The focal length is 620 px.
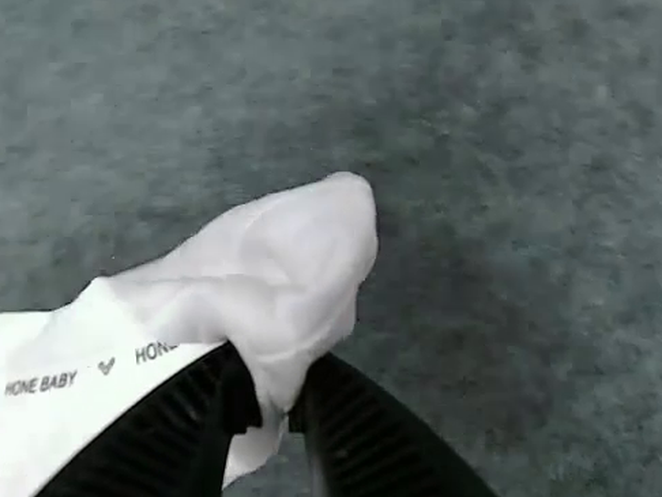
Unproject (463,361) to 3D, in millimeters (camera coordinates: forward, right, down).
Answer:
(249, 52, 45)

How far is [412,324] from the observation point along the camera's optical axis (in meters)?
0.251

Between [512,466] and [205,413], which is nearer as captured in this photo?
[205,413]

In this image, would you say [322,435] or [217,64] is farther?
[217,64]

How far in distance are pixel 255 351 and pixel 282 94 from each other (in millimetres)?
161

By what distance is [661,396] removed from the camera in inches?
9.80

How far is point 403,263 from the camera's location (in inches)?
9.99

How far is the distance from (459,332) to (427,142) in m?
0.079

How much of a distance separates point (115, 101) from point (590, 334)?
217 mm

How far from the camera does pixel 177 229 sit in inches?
10.03

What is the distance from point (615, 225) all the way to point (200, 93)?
7.03 inches

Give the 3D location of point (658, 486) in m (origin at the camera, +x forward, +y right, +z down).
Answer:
(0.244, 0.124, 0.090)

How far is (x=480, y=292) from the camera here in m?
0.253

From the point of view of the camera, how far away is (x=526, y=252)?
0.256m

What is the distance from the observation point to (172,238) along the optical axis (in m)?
0.254

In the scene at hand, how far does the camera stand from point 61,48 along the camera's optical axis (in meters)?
0.265

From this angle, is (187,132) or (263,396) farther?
(187,132)

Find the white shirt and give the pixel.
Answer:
(285, 252)
